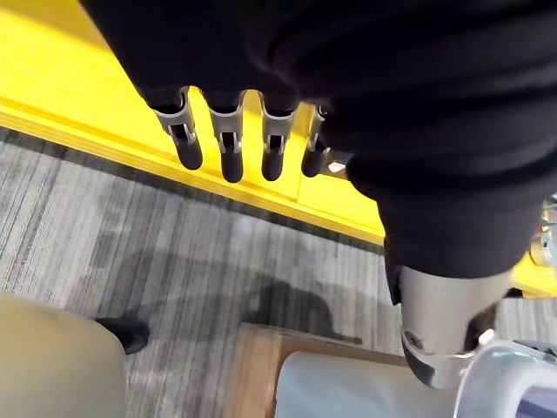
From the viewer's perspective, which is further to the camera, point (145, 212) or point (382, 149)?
point (145, 212)

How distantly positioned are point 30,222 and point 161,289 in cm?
29.6

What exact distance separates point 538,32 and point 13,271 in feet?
2.530

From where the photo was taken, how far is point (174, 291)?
60.9cm

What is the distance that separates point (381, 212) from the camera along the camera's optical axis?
0.079 metres

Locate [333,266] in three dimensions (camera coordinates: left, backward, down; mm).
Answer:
(-138, -760, 138)

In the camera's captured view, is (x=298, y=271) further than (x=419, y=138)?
Yes

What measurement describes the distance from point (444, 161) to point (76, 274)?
70.1cm

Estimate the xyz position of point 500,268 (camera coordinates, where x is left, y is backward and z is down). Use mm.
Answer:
(-57, -71, 13)

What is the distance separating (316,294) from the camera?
2.377ft

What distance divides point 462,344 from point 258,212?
2.070 ft

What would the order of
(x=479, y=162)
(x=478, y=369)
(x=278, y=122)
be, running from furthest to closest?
(x=478, y=369), (x=278, y=122), (x=479, y=162)

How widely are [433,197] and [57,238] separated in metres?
0.717

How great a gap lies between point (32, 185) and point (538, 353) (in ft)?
2.711

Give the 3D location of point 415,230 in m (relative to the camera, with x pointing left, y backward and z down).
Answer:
(-0.035, -0.071, 0.003)

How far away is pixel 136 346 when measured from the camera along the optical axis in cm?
52.0

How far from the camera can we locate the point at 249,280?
0.670 m

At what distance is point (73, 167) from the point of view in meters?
0.588

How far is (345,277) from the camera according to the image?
766 millimetres

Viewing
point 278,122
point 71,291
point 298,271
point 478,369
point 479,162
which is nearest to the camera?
point 479,162

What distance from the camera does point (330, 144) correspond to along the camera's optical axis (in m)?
0.073

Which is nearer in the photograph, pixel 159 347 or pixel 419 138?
pixel 419 138

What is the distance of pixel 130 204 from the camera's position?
2.004 feet
